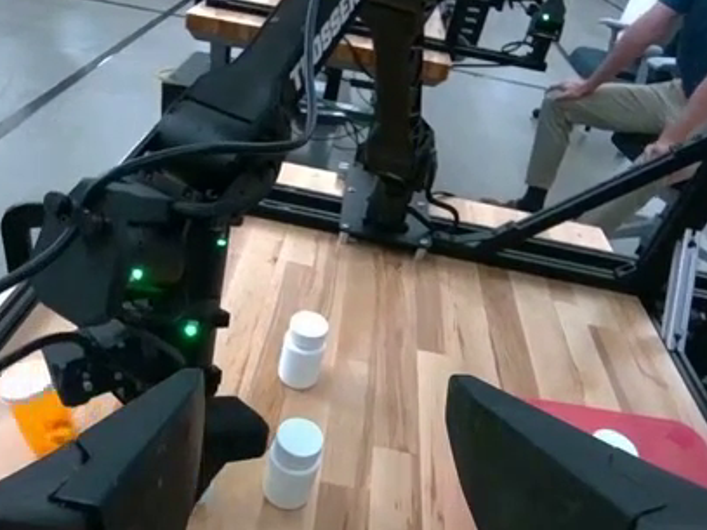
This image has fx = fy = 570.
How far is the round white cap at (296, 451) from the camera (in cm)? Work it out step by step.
Real size ≈ 3.9 cm
Opposite edges: (292, 470), (304, 419)
Size in the image = √((304 - 292)² + (470 - 419)²) = 52 px
Depth = focal length × real size / size in the image = 570 × 3.9 / 52 = 42.8 cm
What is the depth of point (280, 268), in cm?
70.5
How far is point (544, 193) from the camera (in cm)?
267.7
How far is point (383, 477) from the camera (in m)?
0.49
